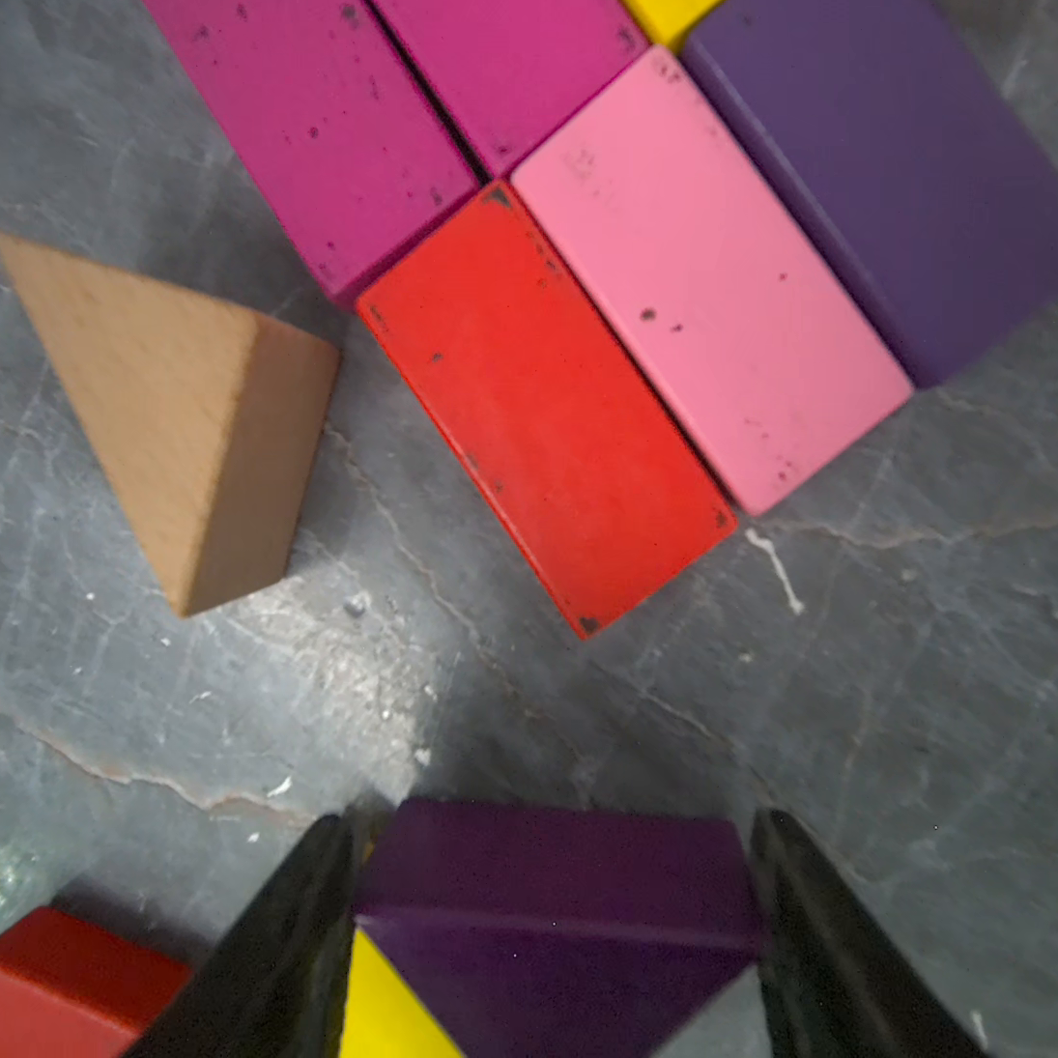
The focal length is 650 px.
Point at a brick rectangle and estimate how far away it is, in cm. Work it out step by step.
Pixel: (707, 281)
Edges: (581, 109), (835, 456)
Size in pixels = √((835 − 581)² + (456 − 109)²) = 430 px
Real size ≈ 6.0 cm
Depth = focal length × real size / size in pixels = 650 × 6.0 / 430 = 9.1 cm
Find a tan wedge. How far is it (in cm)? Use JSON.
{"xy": [176, 411], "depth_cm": 8.7}
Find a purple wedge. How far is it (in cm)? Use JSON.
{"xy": [548, 893], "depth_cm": 9.1}
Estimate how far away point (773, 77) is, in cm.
9.3
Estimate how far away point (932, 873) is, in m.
0.109
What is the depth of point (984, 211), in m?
0.091
